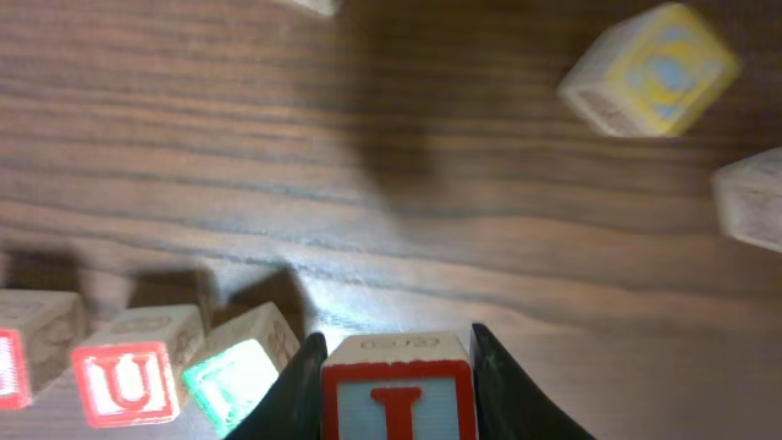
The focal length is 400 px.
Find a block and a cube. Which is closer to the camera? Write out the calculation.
Block: at (395, 377), depth ≈ 7.5 cm
Cube: at (42, 315), depth ≈ 13.9 cm
Depths: 7.5 < 13.9
Closer: block
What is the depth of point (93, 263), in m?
0.154
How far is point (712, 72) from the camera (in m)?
0.122
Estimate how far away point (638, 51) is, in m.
0.120
